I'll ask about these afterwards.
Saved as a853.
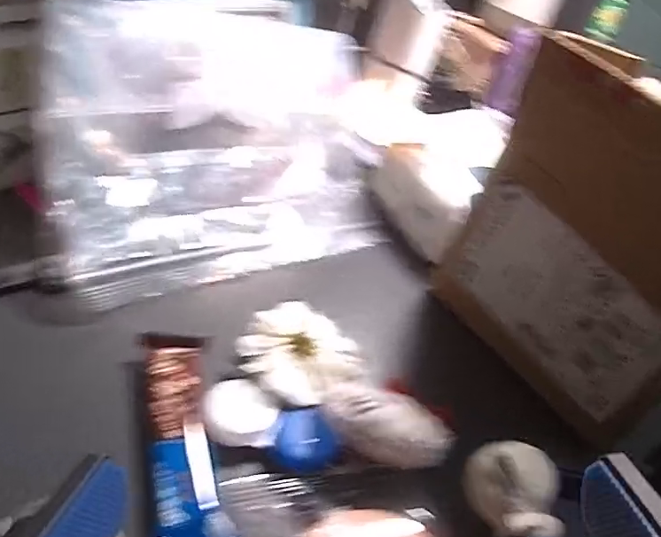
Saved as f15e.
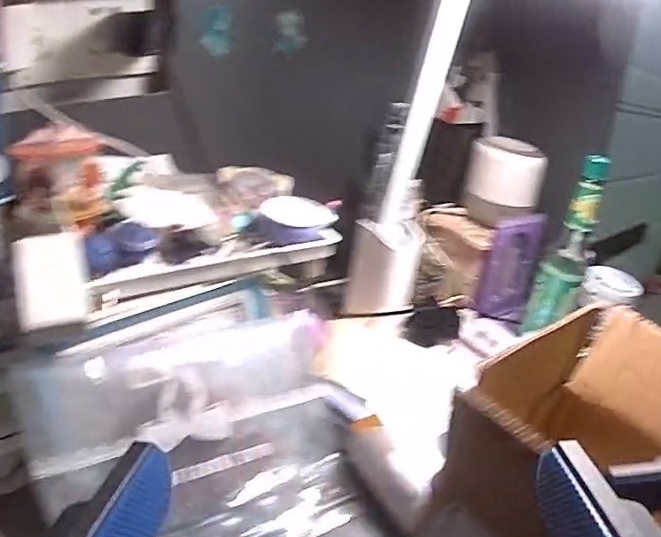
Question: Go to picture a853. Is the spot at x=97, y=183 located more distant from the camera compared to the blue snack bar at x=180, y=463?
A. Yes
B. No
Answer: A

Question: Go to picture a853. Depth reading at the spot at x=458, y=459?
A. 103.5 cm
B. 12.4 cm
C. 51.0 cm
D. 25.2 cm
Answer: D

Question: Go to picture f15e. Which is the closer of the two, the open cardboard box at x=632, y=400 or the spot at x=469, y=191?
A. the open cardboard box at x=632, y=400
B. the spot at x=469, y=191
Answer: A

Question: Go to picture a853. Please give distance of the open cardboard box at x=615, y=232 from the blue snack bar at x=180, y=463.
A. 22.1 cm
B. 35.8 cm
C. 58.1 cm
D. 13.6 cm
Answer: A

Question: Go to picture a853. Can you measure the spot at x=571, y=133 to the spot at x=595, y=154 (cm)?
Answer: 1.6 cm

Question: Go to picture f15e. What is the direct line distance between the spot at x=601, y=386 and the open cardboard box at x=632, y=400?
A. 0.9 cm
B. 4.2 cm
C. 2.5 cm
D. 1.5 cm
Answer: C

